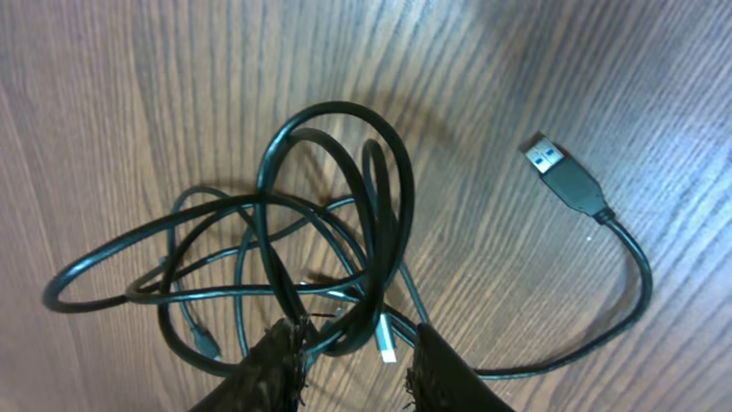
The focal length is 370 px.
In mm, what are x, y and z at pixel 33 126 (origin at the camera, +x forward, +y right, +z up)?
(249, -223, 52)

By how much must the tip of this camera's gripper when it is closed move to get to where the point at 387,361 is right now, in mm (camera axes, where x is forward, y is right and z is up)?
(162, 17, -74)

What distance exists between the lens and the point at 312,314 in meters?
0.258

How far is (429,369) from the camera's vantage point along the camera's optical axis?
0.248ft

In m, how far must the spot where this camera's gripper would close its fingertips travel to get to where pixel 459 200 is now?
0.119

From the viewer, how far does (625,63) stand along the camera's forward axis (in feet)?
0.494

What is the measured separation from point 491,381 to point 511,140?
166mm

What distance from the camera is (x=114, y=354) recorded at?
0.355 meters

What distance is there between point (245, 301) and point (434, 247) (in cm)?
14.9

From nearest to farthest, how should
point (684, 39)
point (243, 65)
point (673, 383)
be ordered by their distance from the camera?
1. point (684, 39)
2. point (243, 65)
3. point (673, 383)

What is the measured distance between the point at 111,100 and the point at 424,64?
0.618ft

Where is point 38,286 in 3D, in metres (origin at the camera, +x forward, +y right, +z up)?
(0.336, -0.296, -0.076)

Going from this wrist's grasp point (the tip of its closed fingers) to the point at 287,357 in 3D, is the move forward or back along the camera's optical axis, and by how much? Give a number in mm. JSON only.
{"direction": "back", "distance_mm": 21}

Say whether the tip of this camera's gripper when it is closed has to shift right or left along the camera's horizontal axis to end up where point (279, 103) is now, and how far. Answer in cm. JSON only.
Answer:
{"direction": "left", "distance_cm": 4.4}

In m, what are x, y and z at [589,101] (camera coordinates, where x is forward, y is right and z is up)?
(0.160, 0.098, 0.045)

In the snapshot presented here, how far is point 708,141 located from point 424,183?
12.1 centimetres

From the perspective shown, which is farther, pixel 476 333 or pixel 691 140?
pixel 476 333

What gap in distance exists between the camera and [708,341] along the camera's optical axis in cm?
19.5

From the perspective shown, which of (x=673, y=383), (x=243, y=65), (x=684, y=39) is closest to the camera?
(x=684, y=39)

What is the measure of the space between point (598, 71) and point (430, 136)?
2.96 inches

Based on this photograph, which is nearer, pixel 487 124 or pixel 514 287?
pixel 487 124

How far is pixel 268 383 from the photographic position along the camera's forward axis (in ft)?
0.205

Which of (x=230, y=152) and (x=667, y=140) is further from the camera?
(x=230, y=152)

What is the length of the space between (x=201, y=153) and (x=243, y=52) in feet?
0.226

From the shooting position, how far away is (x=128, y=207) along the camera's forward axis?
0.260 meters

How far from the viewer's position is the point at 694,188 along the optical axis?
0.540 ft

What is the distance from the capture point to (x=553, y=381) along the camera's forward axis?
234mm
